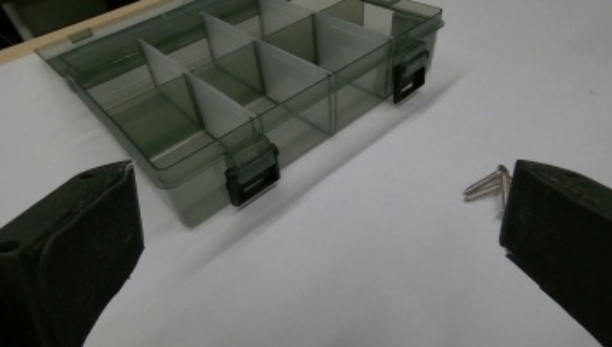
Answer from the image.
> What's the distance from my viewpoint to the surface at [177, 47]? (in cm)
26.9cm, roughly.
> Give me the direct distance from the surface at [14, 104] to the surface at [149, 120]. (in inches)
Roughly 6.1in.
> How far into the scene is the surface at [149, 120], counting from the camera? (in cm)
It's 20.4cm away.
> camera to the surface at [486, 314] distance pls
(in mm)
The camera is 141mm from the surface at [486, 314].
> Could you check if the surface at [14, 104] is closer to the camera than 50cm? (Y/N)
Y
